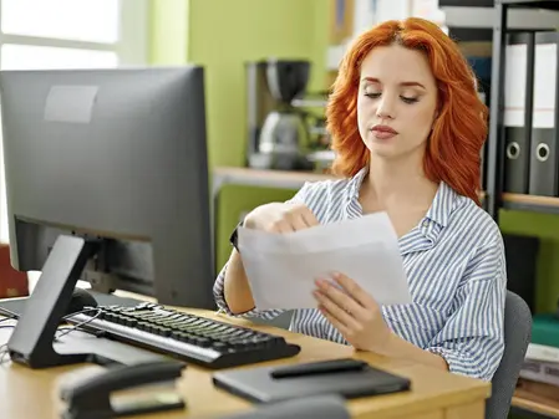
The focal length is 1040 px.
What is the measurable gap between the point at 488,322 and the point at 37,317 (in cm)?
68

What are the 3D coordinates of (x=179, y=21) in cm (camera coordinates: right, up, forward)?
(-29, 55, 303)

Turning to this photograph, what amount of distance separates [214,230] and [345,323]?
1.56 meters

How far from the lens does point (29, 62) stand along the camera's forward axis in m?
2.94

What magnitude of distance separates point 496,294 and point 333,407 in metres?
0.74

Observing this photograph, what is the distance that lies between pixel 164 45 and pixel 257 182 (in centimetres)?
58

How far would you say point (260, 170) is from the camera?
291 cm

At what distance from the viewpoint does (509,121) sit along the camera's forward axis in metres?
2.25

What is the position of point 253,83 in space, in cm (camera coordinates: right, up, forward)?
(-8, 37, 306)

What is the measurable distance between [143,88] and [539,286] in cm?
156

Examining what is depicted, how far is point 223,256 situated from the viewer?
3.04 metres

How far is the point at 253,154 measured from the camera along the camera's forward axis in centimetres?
304

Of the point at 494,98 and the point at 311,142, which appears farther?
the point at 311,142

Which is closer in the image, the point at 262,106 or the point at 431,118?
the point at 431,118

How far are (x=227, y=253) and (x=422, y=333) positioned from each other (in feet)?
4.60

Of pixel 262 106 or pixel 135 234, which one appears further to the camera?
pixel 262 106

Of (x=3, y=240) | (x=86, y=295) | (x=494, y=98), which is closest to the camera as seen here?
(x=86, y=295)

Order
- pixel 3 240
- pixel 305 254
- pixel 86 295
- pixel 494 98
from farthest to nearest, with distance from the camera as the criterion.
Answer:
pixel 3 240
pixel 494 98
pixel 86 295
pixel 305 254

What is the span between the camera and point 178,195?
128 cm

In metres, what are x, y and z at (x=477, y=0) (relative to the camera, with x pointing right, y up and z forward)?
(0.47, 0.50, 2.45)

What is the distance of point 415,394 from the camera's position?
122cm

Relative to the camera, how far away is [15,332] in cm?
142

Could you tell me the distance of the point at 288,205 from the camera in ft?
4.89
